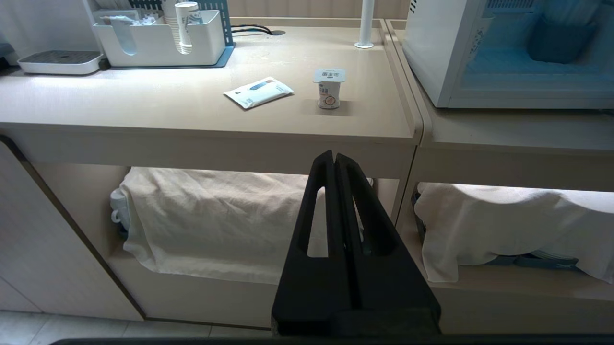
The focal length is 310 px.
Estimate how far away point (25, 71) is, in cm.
78.4
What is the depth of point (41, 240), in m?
0.860
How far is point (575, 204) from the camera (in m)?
0.761
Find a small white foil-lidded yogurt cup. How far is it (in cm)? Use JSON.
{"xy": [329, 78], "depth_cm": 60.0}
